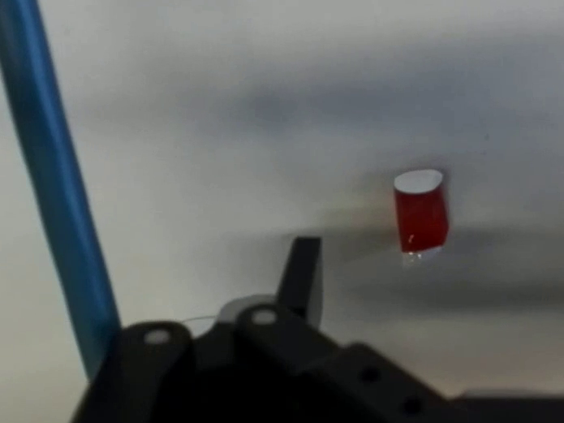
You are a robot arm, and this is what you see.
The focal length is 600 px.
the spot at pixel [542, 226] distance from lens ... 210 millimetres.
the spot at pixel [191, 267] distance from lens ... 231 millimetres.
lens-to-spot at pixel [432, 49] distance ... 167 millimetres.
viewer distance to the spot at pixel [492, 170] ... 194 millimetres.
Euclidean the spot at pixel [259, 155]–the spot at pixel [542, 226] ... 107 millimetres.
